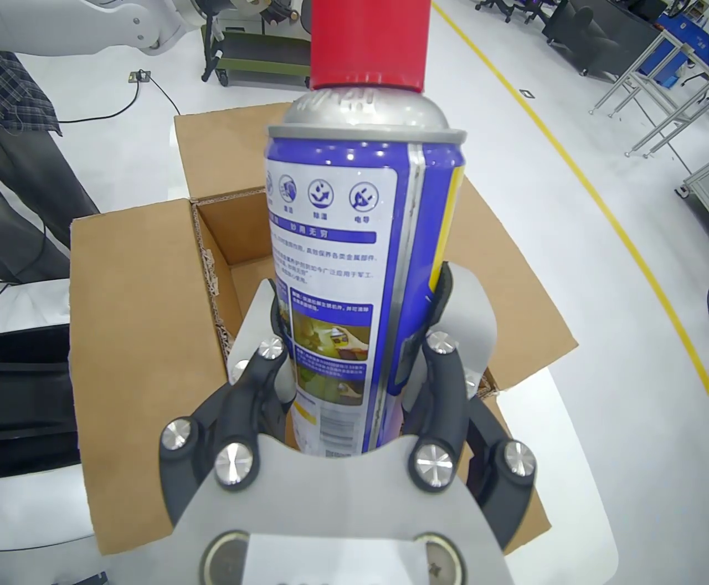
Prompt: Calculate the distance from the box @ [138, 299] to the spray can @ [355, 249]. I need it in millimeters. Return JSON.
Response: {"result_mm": 253}

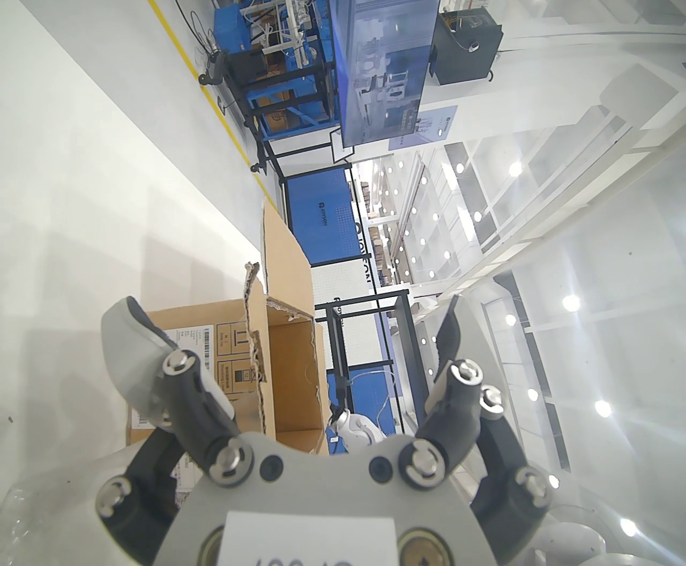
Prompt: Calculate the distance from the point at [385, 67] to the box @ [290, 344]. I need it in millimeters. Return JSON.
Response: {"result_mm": 2593}

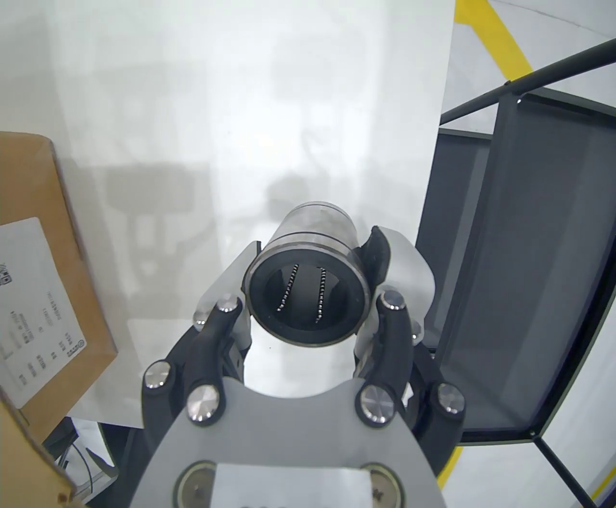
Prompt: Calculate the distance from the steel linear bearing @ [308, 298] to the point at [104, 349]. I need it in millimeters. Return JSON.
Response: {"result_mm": 262}

